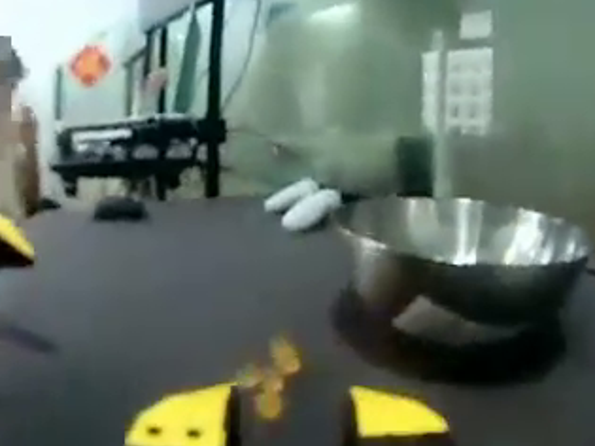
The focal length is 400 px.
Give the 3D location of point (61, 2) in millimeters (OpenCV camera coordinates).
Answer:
(-2040, -1881, 2590)

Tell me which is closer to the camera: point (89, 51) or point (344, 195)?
point (344, 195)

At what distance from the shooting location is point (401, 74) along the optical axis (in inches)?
30.76

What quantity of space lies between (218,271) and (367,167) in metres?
0.583

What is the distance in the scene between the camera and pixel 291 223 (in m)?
0.578

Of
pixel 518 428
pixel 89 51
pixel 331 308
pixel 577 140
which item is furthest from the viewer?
pixel 89 51

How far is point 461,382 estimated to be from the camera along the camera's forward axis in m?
0.232

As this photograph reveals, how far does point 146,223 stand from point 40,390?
16.83 inches

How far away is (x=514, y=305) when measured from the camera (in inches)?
7.87

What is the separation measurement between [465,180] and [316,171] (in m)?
0.477

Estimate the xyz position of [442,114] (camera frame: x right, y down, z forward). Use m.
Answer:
(0.281, -0.208, 0.710)

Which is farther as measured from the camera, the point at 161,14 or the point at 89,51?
the point at 89,51

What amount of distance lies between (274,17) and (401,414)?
1282 millimetres

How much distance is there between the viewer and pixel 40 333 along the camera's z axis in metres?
0.257

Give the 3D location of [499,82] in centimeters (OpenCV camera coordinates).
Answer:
(34.7, -23.8, 58.7)

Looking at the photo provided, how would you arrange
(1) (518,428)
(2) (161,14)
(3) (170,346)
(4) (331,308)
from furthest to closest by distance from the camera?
(2) (161,14) > (4) (331,308) > (3) (170,346) > (1) (518,428)

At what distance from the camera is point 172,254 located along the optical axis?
471 mm

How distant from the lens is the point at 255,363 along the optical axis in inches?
10.13

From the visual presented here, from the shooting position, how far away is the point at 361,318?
12.85 inches

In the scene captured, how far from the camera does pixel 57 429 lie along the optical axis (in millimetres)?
166

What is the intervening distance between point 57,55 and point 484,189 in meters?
3.617

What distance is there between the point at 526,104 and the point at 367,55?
0.416m

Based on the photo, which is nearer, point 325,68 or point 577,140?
point 577,140
